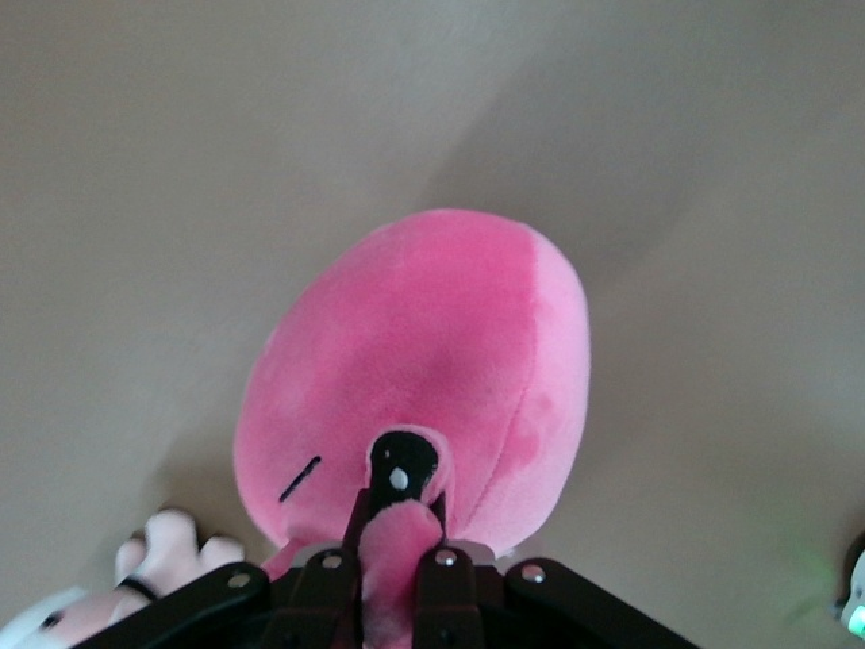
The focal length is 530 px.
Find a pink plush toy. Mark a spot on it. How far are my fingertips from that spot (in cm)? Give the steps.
Where the fingertips would meet: at (401, 517), depth ≈ 16.4 cm
Pink plush toy: at (442, 331), depth ≈ 17.5 cm
Ahead = object depth - fingertip depth = 17.5 - 16.4 = 1.1 cm
Right of the fingertips ≈ 1.3 cm
Down from the fingertips ≈ -5.8 cm
Straight-line distance = sqrt(ahead^2 + right^2 + down^2) = sqrt(1.1^2 + 1.3^2 + (-5.8)^2) = 6.0 cm
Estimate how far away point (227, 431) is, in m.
0.457
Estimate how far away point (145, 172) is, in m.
0.377
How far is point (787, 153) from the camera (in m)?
0.368
